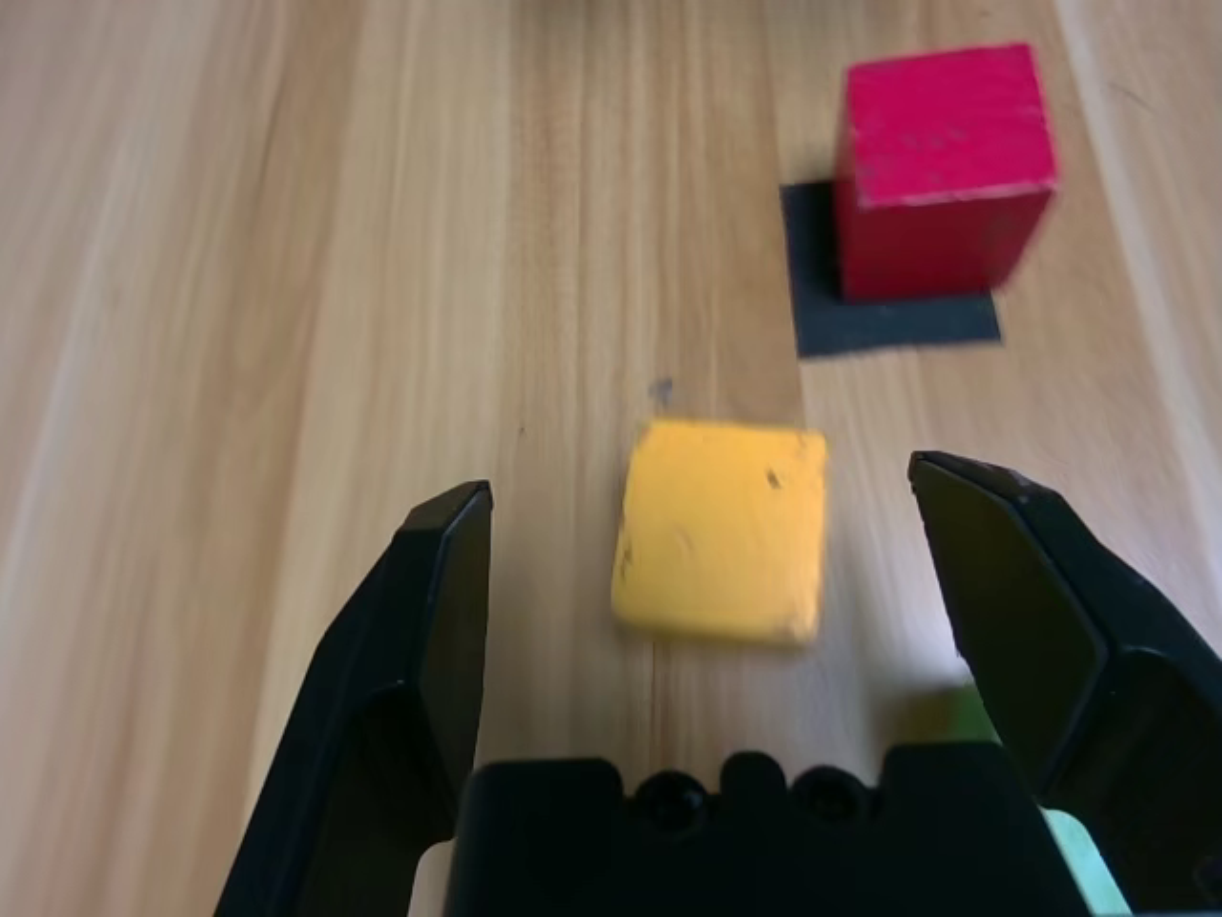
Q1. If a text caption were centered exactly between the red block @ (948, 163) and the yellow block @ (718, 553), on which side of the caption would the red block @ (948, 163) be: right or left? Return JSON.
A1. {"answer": "right"}

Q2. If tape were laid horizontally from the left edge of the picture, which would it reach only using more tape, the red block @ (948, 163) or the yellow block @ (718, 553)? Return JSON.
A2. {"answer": "the red block"}

